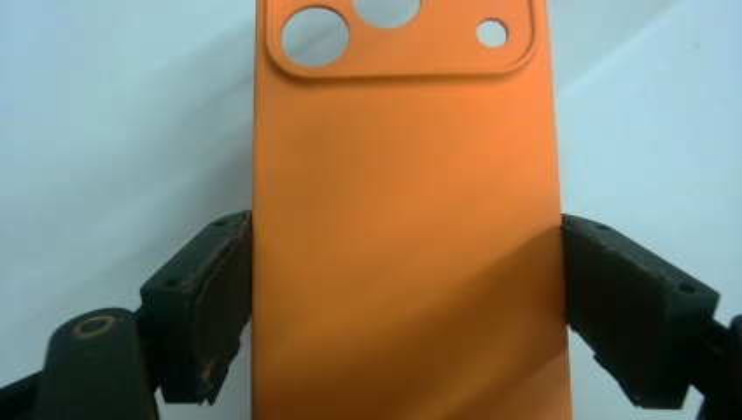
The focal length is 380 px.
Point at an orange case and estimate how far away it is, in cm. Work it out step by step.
Position in the image: (410, 329)
Edge pixels: (254, 210), (559, 210)
Size in pixels = 559 - 254 = 305 px
Real size ≈ 6.7 cm
Distance = focal length * real size / size in pixels = 380 * 6.7 / 305 = 8.3 cm
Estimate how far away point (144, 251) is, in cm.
14.3
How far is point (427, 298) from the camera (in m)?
0.082
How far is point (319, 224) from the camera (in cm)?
8.2
